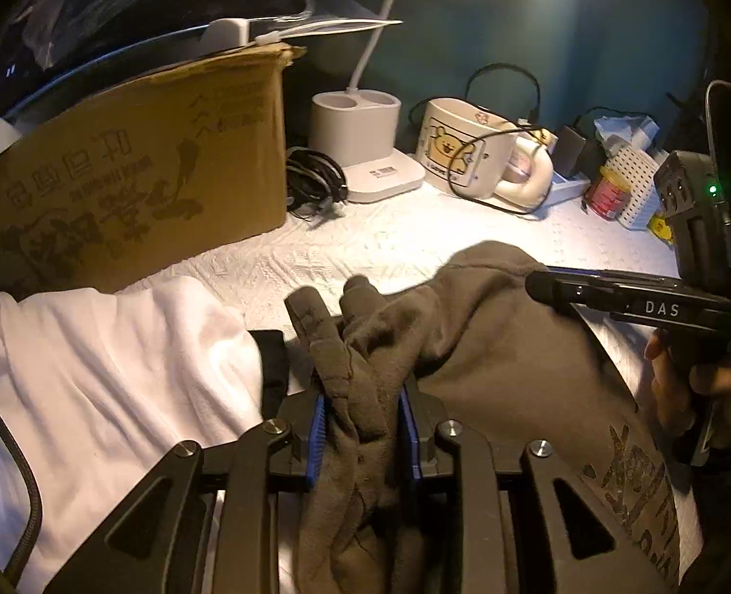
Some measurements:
How much distance separates the camera from the surface at (x=476, y=330)?
=> I'd estimate 132mm.
How far does the surface at (x=488, y=308) lie from the point of view of this shot?
=> I'd say 141mm.
How far off is the surface at (x=432, y=271) from whoever took this picture?
=> 193mm, roughly.
Give the depth of the surface at (x=389, y=336) relative to the camera.
=> 116mm or so.
Distance to the surface at (x=604, y=204) exceeds distance to the surface at (x=207, y=66) by how much?
=> The gap is 213mm.
How far from the surface at (x=604, y=204) is the surface at (x=432, y=271)?
=> I get 326mm.
Camera distance of the surface at (x=469, y=62)?
=> 219mm, roughly.
